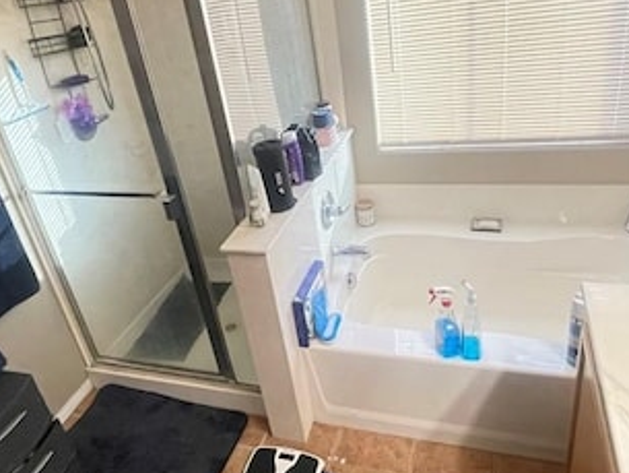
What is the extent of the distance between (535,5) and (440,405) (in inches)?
63.0

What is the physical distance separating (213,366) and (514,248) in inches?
57.6

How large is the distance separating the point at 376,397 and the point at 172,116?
4.14 ft

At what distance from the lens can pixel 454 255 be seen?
243cm

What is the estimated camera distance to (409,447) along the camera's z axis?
1938mm

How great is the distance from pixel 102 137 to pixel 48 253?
54cm

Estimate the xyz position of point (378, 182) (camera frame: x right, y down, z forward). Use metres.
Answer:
(0.32, -0.28, 2.54)

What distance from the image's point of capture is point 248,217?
1.67 m

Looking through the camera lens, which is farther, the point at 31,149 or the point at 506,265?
the point at 506,265

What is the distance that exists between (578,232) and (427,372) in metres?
1.08

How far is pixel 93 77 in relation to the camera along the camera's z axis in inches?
78.3

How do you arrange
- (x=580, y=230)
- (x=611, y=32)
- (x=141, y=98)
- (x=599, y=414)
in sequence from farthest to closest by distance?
1. (x=580, y=230)
2. (x=611, y=32)
3. (x=141, y=98)
4. (x=599, y=414)

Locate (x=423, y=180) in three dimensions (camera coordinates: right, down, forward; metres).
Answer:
(0.54, -0.28, 2.47)

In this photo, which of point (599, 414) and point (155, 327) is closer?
point (599, 414)

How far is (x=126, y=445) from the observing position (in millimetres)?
2084

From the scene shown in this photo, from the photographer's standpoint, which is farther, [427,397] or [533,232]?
[533,232]

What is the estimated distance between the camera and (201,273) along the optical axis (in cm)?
196

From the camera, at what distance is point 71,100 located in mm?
2092

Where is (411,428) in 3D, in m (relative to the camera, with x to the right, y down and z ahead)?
(0.37, 0.72, 1.95)

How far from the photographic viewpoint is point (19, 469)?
5.33 feet

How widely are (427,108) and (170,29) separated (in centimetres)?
126

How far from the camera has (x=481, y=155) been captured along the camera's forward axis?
2340 millimetres

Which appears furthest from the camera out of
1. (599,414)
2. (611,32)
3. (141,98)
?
(611,32)
